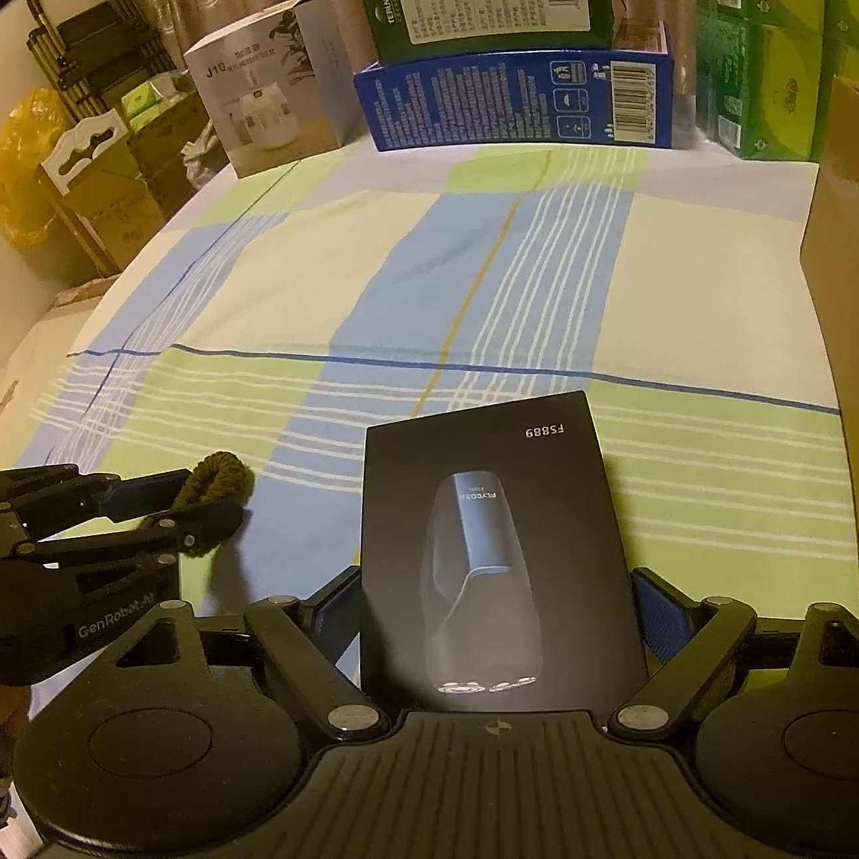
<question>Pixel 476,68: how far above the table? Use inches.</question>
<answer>3.0 inches.</answer>
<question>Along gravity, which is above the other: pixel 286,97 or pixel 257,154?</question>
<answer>Pixel 286,97.</answer>
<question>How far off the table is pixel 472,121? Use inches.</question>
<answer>0.9 inches.</answer>
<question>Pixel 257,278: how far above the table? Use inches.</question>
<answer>0.0 inches.</answer>
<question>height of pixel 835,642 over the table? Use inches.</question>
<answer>3.7 inches.</answer>
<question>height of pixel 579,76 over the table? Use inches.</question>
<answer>2.5 inches.</answer>
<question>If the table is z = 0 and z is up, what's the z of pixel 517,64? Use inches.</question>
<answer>3.0 inches.</answer>
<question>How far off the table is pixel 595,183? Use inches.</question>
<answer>0.0 inches.</answer>
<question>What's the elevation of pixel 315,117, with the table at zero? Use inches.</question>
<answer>1.8 inches.</answer>
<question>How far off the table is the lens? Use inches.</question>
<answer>7.1 inches.</answer>
